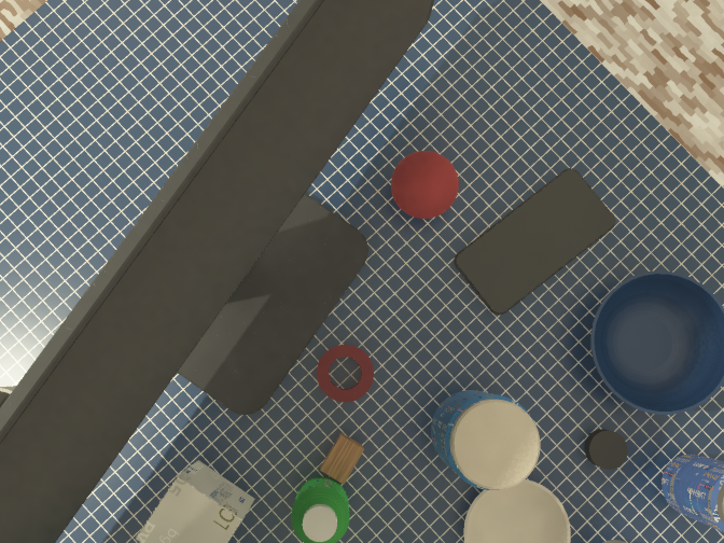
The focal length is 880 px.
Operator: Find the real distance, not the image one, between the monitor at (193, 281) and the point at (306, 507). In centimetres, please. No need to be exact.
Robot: My estimate is 27 cm.
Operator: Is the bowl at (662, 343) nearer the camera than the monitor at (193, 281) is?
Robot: no
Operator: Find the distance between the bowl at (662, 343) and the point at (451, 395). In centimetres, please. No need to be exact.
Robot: Estimated: 22 cm.
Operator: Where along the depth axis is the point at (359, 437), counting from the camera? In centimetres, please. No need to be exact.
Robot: Maybe 87 cm.
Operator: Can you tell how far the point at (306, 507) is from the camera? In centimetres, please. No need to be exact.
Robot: I'd say 78 cm.
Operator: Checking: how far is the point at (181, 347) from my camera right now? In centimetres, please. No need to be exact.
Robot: Around 73 cm.
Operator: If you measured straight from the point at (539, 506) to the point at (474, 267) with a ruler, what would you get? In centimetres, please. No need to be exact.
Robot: My estimate is 24 cm.
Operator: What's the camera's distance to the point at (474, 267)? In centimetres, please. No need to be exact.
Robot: 89 cm.
